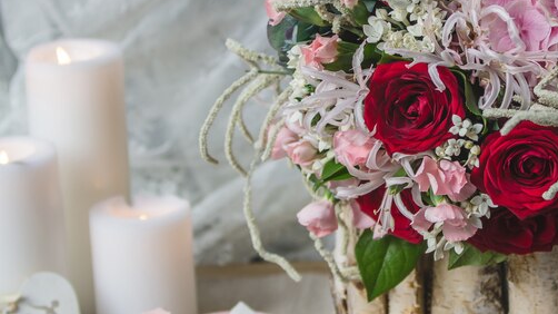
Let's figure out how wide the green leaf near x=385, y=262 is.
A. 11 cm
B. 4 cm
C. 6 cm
B. 4 cm
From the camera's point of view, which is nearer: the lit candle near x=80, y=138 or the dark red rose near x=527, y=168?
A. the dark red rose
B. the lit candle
A. the dark red rose
